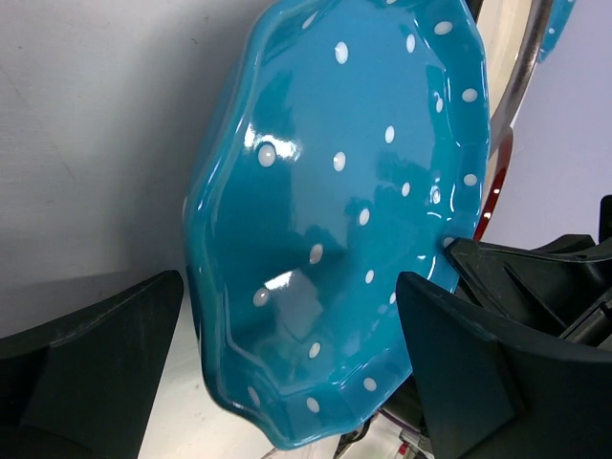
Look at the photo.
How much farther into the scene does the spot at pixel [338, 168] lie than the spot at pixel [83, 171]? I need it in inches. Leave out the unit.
2.5
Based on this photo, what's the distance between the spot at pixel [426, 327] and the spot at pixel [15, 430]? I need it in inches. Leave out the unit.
4.0
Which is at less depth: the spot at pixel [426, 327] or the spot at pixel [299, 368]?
spot at pixel [426, 327]
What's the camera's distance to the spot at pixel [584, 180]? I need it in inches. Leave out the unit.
22.8
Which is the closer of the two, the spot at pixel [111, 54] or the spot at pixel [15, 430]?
spot at pixel [15, 430]
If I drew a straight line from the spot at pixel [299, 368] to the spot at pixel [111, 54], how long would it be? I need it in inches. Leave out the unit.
5.7
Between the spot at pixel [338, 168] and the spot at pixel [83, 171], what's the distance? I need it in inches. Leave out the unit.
4.0
